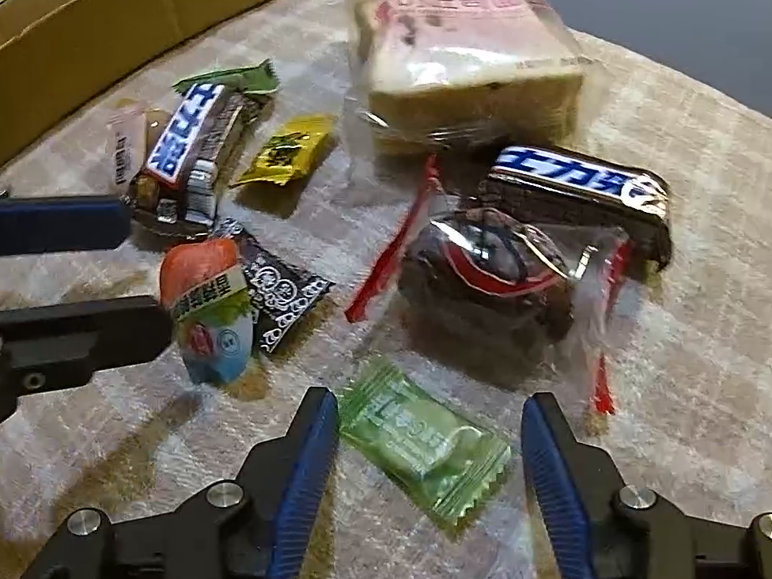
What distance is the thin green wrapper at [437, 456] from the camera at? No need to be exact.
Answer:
~5 in
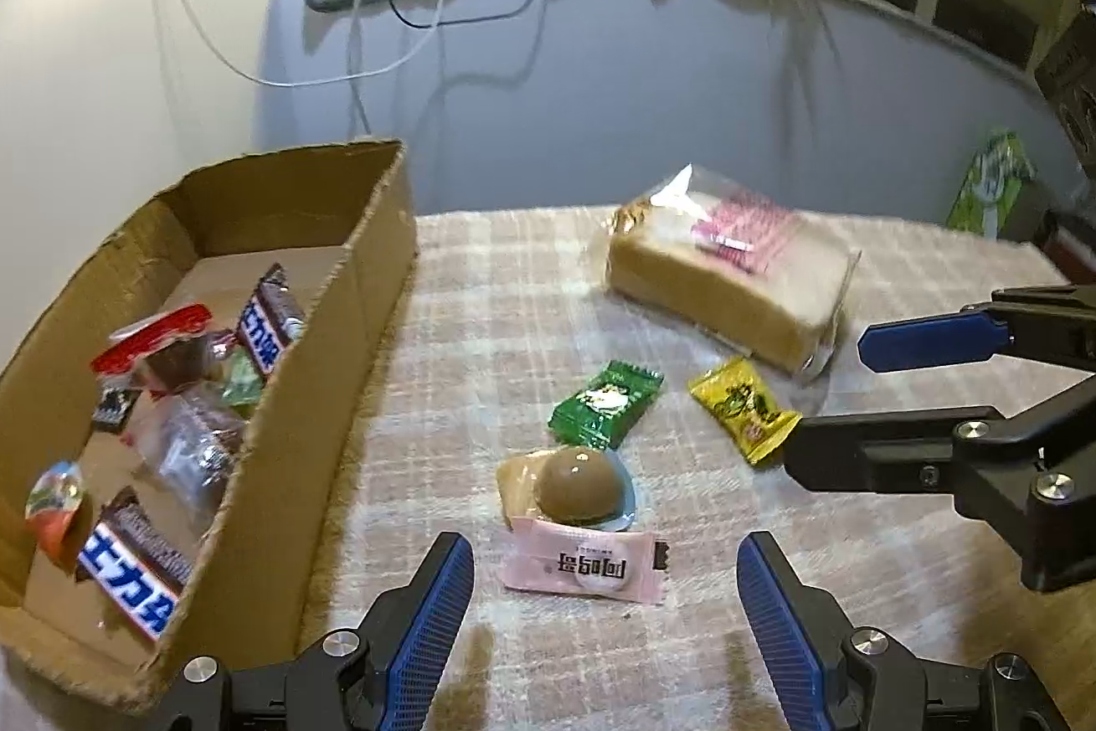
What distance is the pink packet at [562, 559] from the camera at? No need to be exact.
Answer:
~6 in
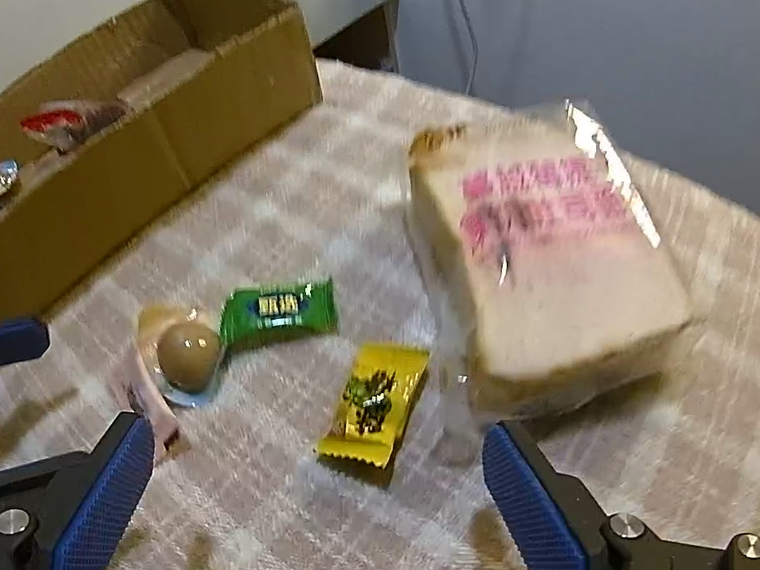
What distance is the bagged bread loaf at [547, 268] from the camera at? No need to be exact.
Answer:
~6 in
